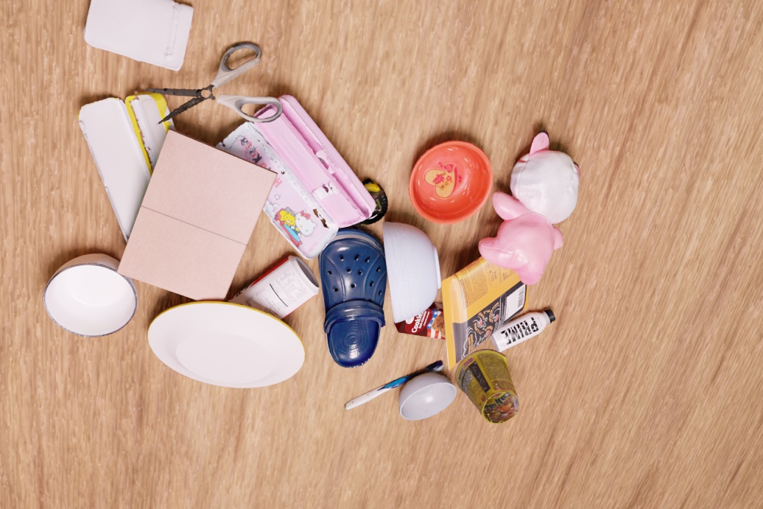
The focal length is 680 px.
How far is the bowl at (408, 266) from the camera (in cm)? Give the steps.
Opposite edges: (397, 222), (409, 319)
True span ≈ 14.3 cm
Span in pixels = √((409 - 397)² + (319 - 222)²) = 98 px
Distance = focal length × true span / span in pixels = 680 × 14.3 / 98 = 99.2 cm
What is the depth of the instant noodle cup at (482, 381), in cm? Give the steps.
Opposite edges: (475, 351), (497, 423)
True span ≈ 13.0 cm
Span in pixels = √((497 - 475)² + (423 - 351)²) = 75 px
Distance = focal length × true span / span in pixels = 680 × 13.0 / 75 = 117.9 cm
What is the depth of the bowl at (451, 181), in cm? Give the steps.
Opposite edges: (408, 181), (493, 181)
True span ≈ 12.5 cm
Span in pixels = 493 - 408 = 85 px
Distance = focal length × true span / span in pixels = 680 × 12.5 / 85 = 100.0 cm
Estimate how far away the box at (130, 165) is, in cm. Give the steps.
Opposite edges: (83, 105), (131, 230)
True span ≈ 17.3 cm
Span in pixels = √((131 - 83)² + (230 - 105)²) = 134 px
Distance = focal length × true span / span in pixels = 680 × 17.3 / 134 = 87.8 cm
